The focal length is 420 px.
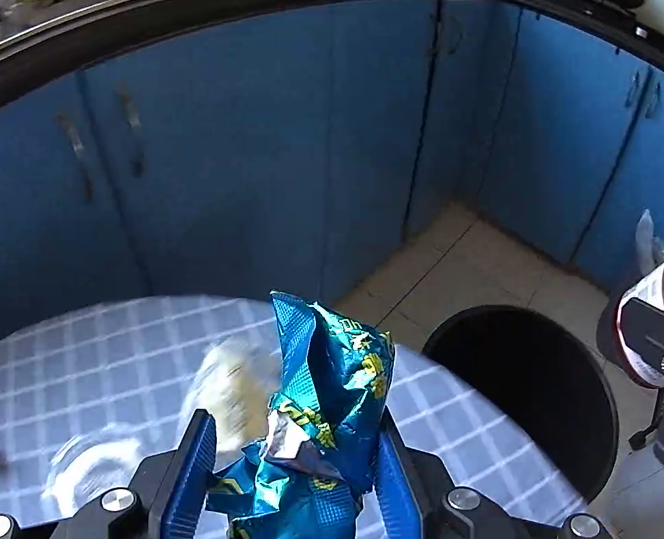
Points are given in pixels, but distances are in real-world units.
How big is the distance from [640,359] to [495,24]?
1.175m

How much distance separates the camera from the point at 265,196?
631 mm

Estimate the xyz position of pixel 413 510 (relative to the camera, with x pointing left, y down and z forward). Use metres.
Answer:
(-0.016, 0.044, 0.068)

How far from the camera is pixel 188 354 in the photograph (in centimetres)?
26.5

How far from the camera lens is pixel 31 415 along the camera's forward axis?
0.713ft

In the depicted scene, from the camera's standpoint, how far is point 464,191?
1385mm

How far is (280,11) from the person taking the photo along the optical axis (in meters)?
0.464

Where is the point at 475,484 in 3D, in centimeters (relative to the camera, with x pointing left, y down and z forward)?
(-8.8, 12.3, 21.4)

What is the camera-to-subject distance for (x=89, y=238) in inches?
16.10

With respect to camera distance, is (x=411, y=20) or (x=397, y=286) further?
(x=397, y=286)

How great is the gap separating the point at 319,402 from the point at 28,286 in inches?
16.26

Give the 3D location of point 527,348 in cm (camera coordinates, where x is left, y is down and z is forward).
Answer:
(-21.9, 8.1, 42.6)

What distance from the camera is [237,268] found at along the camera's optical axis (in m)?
0.664

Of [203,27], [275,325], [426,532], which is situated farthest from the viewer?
[203,27]

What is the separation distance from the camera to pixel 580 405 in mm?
382

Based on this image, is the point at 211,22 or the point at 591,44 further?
the point at 591,44

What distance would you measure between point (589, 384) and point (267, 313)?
0.337m

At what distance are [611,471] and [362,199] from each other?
71.8cm

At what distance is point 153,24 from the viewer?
0.344 metres

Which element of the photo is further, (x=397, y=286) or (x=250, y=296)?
(x=397, y=286)

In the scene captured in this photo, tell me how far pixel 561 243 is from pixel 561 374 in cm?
96.4

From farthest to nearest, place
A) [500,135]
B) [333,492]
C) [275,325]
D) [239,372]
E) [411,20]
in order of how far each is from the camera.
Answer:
[500,135] → [411,20] → [275,325] → [239,372] → [333,492]

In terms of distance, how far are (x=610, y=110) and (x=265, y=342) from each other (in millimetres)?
1113
